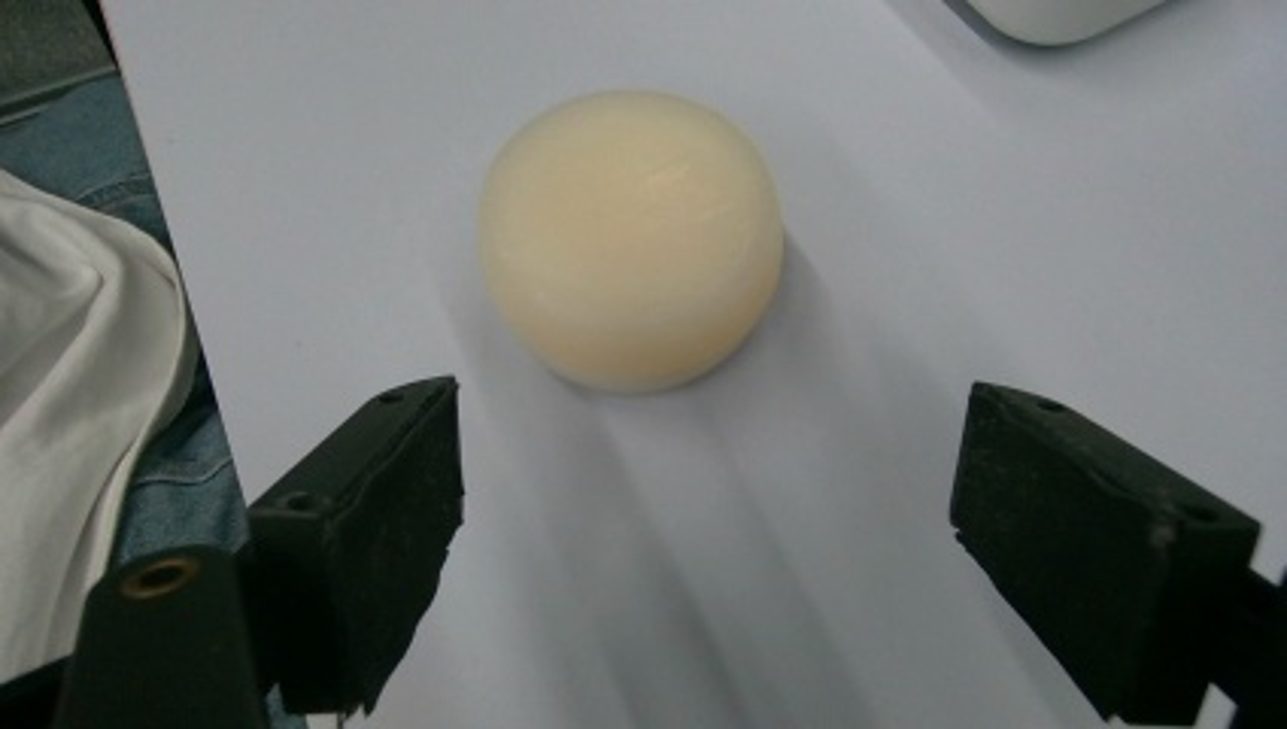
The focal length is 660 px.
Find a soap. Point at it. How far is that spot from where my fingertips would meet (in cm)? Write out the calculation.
Where the fingertips would meet: pixel (694, 402), depth ≈ 11.2 cm
Soap: pixel (626, 205), depth ≈ 12.9 cm
Ahead = object depth − fingertip depth = 12.9 − 11.2 = 1.7 cm
Right of the fingertips ≈ -1.2 cm
Down from the fingertips ≈ -3.8 cm
Distance = √(ahead² + right² + down²) = √(1.7² + (-1.2)² + (-3.8)²) = 4.3 cm
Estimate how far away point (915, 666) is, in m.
0.13
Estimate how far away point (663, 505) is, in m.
0.14
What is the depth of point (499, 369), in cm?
15.9
